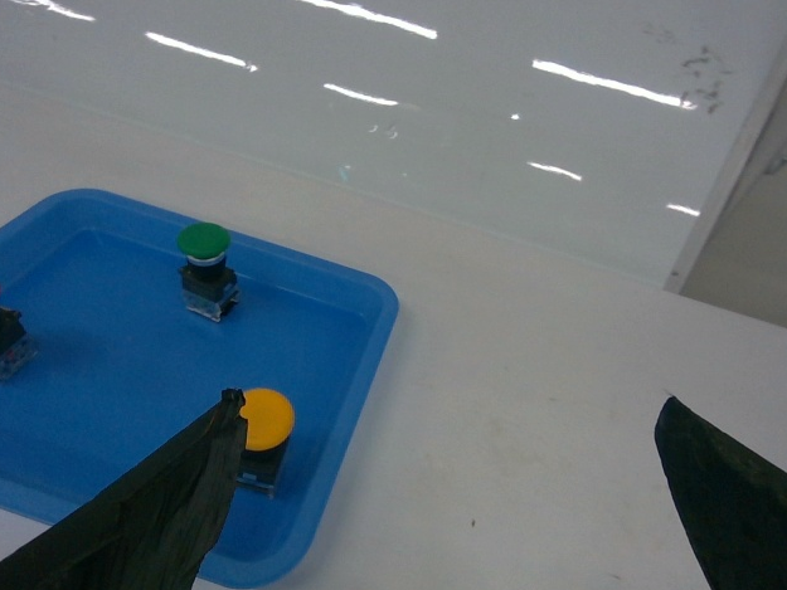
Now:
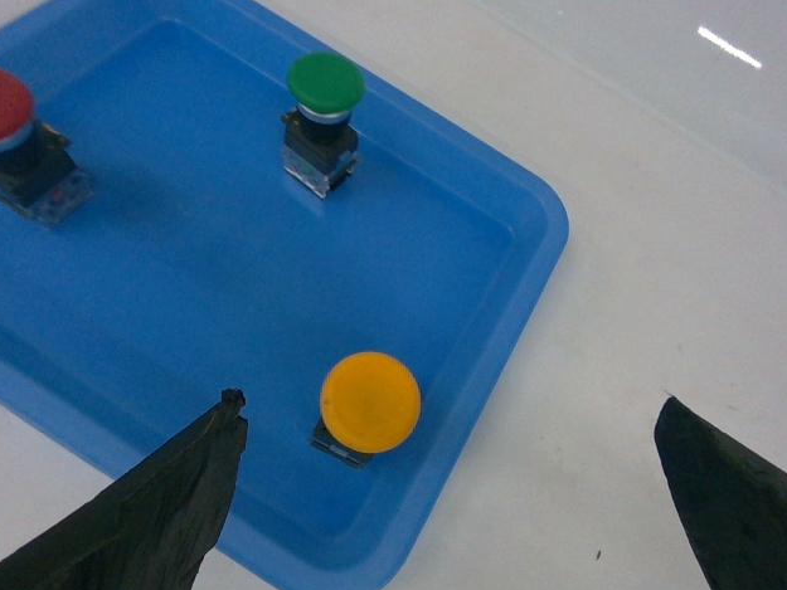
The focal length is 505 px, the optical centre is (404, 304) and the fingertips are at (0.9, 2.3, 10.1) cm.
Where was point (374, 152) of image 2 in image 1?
[254, 286]
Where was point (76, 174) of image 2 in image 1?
[25, 338]
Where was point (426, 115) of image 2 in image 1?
[286, 252]
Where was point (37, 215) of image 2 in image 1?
out of view
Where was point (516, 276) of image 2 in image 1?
[366, 340]
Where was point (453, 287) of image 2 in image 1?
[325, 361]
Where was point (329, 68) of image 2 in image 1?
[205, 231]
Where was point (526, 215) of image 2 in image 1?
[369, 302]
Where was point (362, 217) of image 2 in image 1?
[249, 329]
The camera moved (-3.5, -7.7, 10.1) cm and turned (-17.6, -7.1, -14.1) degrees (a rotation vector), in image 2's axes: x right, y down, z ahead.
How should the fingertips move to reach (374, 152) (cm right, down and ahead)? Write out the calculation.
Same point in image 1: (254, 286)
Lens distortion: small
Without the rotation = (254, 286) rotated by (17.6, 7.1, 14.1) degrees = (341, 97)
Shift in y = 97 − 152 = -55 px
Pixels from centre = 97 − 304 = -207 px
Depth = (focal length × move down − pixels from centre × move ahead) / shift = (505 × (-7.7) − (-207) × 10.1) / (-55) = (-3888.5 − (-2090.7)) / (-55) = -1797.8 / (-55) = 32.7 cm
Right of the camera = (x − centre x) × depth / focal length = (374 − 404) × 32.7 / 505 = -1.9 cm
Down from the camera = (y − centre y) × depth / focal length = (152 − 304) × 32.7 / 505 = -9.8 cm
From the fingertips = (right, down, depth) − fingertips = (-1.9, -9.8, 32.7) − (0.9, 2.3, 10.1) = (-2.8, -12.1, 22.6) cm
Between the fingers? no
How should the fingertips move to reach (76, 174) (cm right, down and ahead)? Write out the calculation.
Same point in image 1: (25, 338)
Lens distortion: small
Without the rotation = (25, 338) rotated by (17.6, 7.1, 14.1) degrees = (120, 100)
Shift in y = 100 − 174 = -74 px
Pixels from centre = 100 − 304 = -204 px
Depth = (focal length × move down − pixels from centre × move ahead) / shift = (505 × (-7.7) − (-204) × 10.1) / (-74) = (-3888.5 − (-2060.4)) / (-74) = -1828.1 / (-74) = 24.7 cm
Right of the camera ≈ -16.3 cm
Down from the camera ≈ -6.5 cm
From the fingertips = (right, down, depth) − fingertips = (-16.3, -6.5, 24.7) − (0.9, 2.3, 10.1) = (-17.2, -8.8, 14.6) cm
Between the fingers? no
